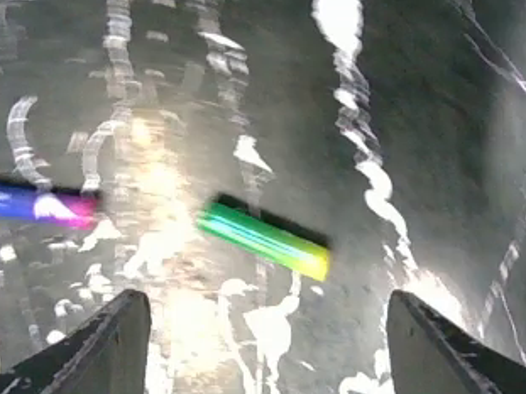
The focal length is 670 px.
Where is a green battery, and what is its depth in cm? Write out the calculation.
Pixel: (303, 257)
Opposite edges: (202, 213), (328, 267)
Apparent span = √((328 - 202)² + (267 - 213)²) = 137 px
Real span ≈ 4.4 cm
Depth = focal length · real span / apparent span = 670 · 4.4 / 137 = 21.5 cm
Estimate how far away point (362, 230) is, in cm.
21.5
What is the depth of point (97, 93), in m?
0.213
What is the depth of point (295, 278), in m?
0.224
